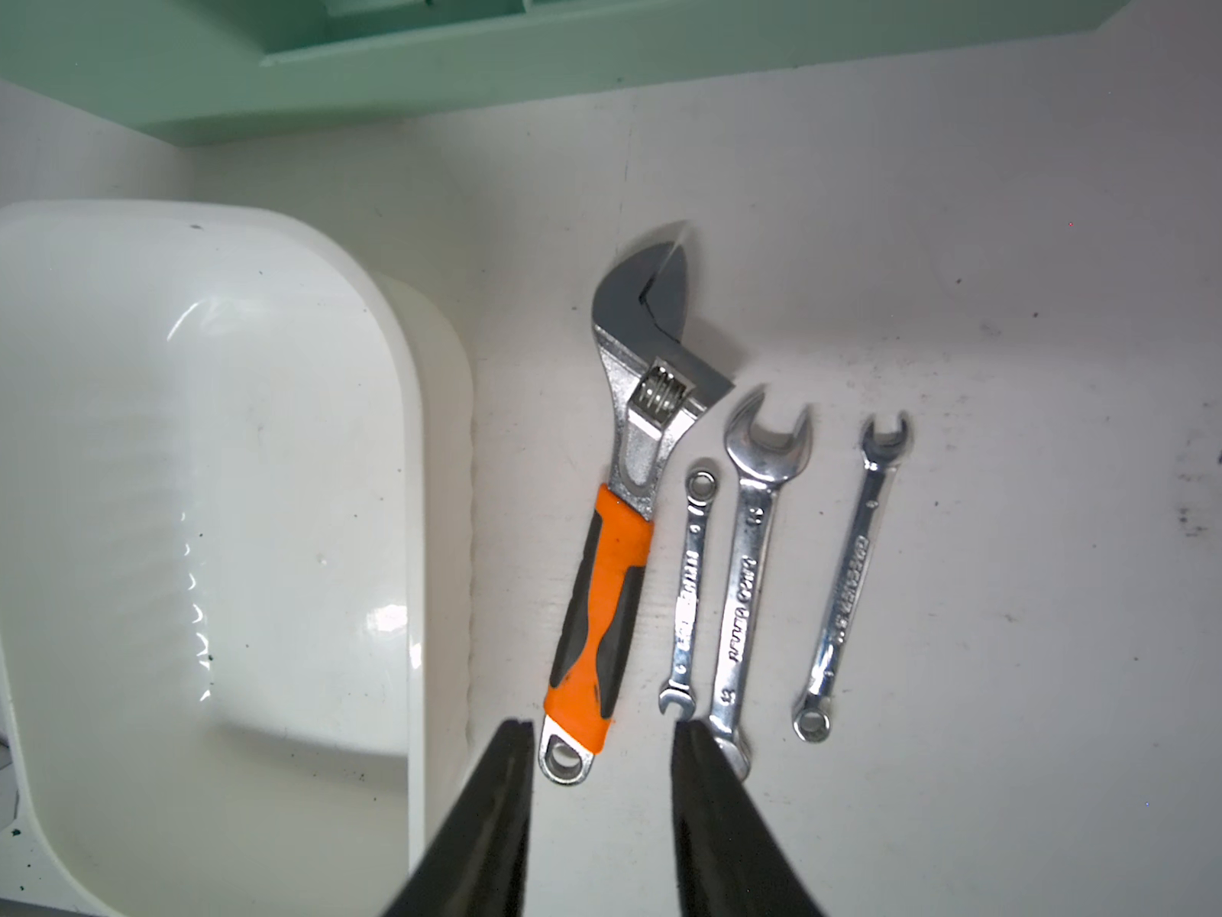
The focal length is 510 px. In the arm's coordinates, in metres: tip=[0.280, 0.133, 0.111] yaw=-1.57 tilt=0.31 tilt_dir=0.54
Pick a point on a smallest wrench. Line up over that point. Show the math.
Smallest wrench: pixel (677, 692)
Where the gripper would land: (634, 553)
Error right in the picture ≈ 0.018 m
Error up in the picture ≈ -0.058 m
Picture right, in the arm's axes = (cos(yaw), sin(yaw)) = (cos(-1.57), sin(-1.57)) = (0.001, -1.000)
Picture up, in the arm's axes = (-sin(yaw), cos(yaw)) = (1.000, 0.001)
Move = error right × picture right + error up × picture up = 0.018 × (0.001, -1.000) + (-0.058) × (1.000, 0.001) = (-0.058, -0.018) m
Goal = tip + move = (0.280, 0.133) + (-0.058, -0.018) = (0.222, 0.115) m
Length of the move = √((-0.058)² + (-0.018)²) = 0.061 m
Lined up before moving (within 0.02 m)? 0.061 ≥ 0.02, so no
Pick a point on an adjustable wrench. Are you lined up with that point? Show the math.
Adjustable wrench: pixel (667, 387)
Where the gripper would land: (634, 553)
Error right in the picture ≈ 0.009 m
Error up in the picture ≈ 0.056 m
Picture right, in the arm's axes = (cos(yaw), sin(yaw)) = (cos(-1.57), sin(-1.57)) = (0.001, -1.000)
Picture up, in the arm's axes = (-sin(yaw), cos(yaw)) = (1.000, 0.001)
Move = error right × picture right + error up × picture up = 0.009 × (0.001, -1.000) + 0.056 × (1.000, 0.001) = (0.056, -0.009) m
Goal = tip + move = (0.280, 0.133) + (0.056, -0.009) = (0.336, 0.124) m
Length of the move = √(0.056² + (-0.009)²) = 0.057 m
Lined up (within 0.02 m)? 0.057 ≥ 0.02, so no
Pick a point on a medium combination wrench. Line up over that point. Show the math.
Medium combination wrench: pixel (886, 447)
Where the gripper would land: (634, 553)
Error right in the picture ≈ 0.085 m
Error up in the picture ≈ 0.037 m
Picture right, in the arm's axes = (cos(yaw), sin(yaw)) = (cos(-1.57), sin(-1.57)) = (0.001, -1.000)
Picture up, in the arm's axes = (-sin(yaw), cos(yaw)) = (1.000, 0.001)
Move = error right × picture right + error up × picture up = 0.085 × (0.001, -1.000) + 0.037 × (1.000, 0.001) = (0.037, -0.085) m
Goal = tip + move = (0.280, 0.133) + (0.037, -0.085) = (0.317, 0.048) m
Length of the move = √(0.037² + (-0.085)²) = 0.093 m
Lined up before moving (within 0.02 m)? 0.093 ≥ 0.02, so no
